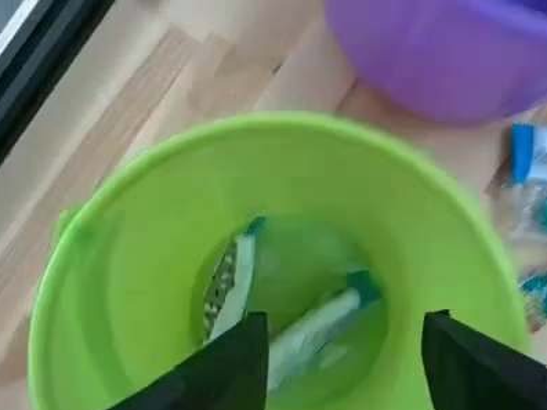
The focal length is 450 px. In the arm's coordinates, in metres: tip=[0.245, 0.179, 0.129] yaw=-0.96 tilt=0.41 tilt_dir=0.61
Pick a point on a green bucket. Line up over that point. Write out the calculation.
Green bucket: at (267, 164)
Where the gripper would land: (329, 307)
Offset right in the picture ≈ -0.024 m
Offset up in the picture ≈ 0.052 m
Picture right, in the arm's axes = (cos(yaw), sin(yaw)) = (cos(-0.96), sin(-0.96)) = (0.574, -0.819)
Picture up, in the arm's axes = (-sin(yaw), cos(yaw)) = (0.819, 0.574)
Move = offset right · picture right + offset up · picture up = -0.024 · (0.574, -0.819) + 0.052 · (0.819, 0.574) = (0.029, 0.050) m
Goal = tip + move = (0.245, 0.179) + (0.029, 0.050) = (0.274, 0.229) m
Distance to move = √(0.029² + 0.050²) = 0.058 m
Lined up already (within 0.02 m)? 0.058 ≥ 0.02, so no
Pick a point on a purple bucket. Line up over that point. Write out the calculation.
Purple bucket: at (470, 60)
Where the gripper would land: (329, 307)
Offset right in the picture ≈ 0.043 m
Offset up in the picture ≈ 0.084 m
Picture right, in the arm's axes = (cos(yaw), sin(yaw)) = (cos(-0.96), sin(-0.96)) = (0.574, -0.819)
Picture up, in the arm's axes = (-sin(yaw), cos(yaw)) = (0.819, 0.574)
Move = offset right · picture right + offset up · picture up = 0.043 · (0.574, -0.819) + 0.084 · (0.819, 0.574) = (0.093, 0.013) m
Goal = tip + move = (0.245, 0.179) + (0.093, 0.013) = (0.338, 0.192) m
Distance to move = √(0.093² + 0.013²) = 0.094 m
Lined up already (within 0.02 m)? 0.094 ≥ 0.02, so no
